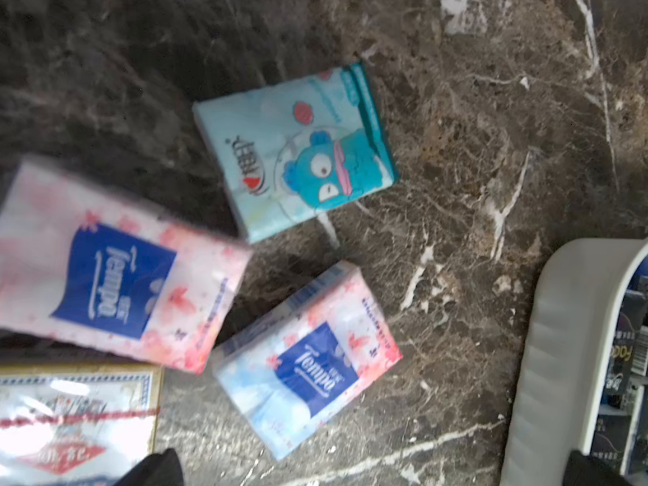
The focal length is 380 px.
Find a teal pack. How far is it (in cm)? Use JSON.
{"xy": [298, 150], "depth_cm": 15.1}
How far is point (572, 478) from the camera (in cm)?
9.6
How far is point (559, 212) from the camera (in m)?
0.272
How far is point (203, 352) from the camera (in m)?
0.146
